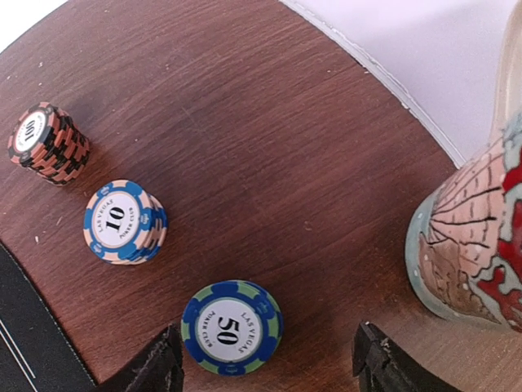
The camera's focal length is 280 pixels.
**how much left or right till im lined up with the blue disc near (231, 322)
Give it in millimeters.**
15 mm left.

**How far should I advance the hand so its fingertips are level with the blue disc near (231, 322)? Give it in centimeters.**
1.0 cm.

